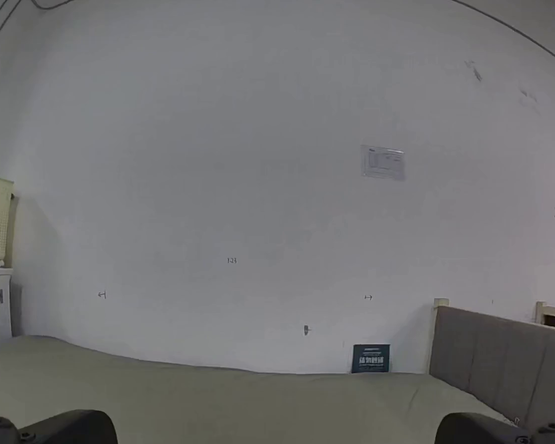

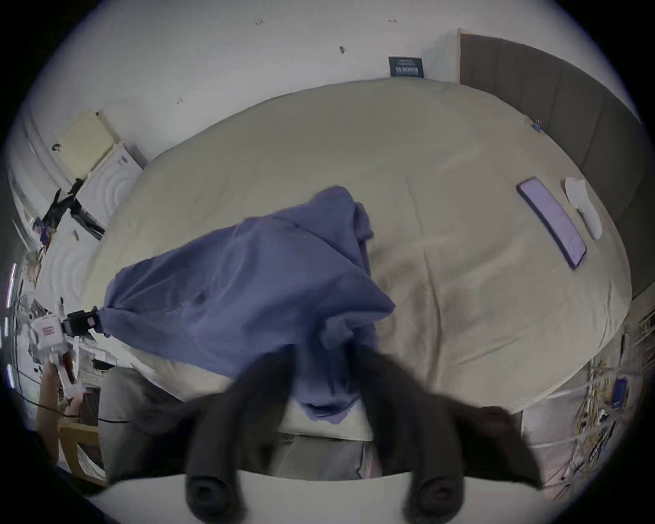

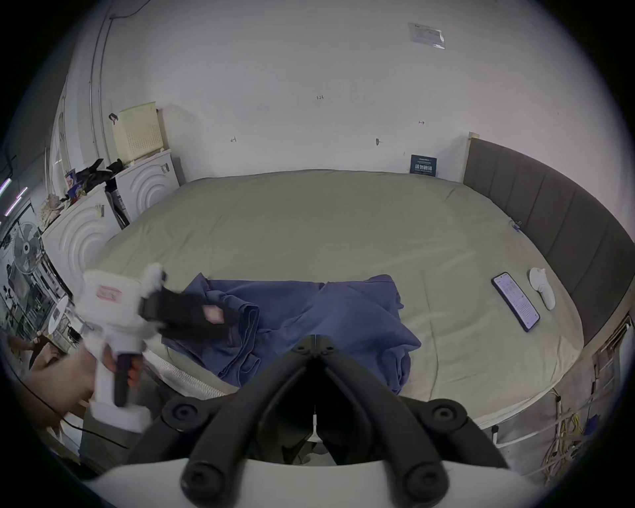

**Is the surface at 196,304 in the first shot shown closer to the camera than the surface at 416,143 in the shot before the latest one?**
no

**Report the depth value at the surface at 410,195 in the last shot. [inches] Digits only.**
27.6

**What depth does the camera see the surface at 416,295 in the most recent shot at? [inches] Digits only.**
12.8

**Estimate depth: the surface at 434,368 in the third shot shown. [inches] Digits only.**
8.5

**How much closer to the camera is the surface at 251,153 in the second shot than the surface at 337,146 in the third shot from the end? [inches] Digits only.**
36.1

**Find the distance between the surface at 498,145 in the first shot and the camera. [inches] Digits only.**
52.7

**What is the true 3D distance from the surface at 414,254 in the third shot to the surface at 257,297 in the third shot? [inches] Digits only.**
14.2

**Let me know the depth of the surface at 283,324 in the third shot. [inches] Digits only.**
10.8

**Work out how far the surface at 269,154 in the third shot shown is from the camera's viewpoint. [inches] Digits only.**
44.8

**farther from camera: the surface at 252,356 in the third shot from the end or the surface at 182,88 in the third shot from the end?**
surface at 182,88 in the third shot from the end

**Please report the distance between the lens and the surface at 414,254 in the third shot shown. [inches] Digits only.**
16.3

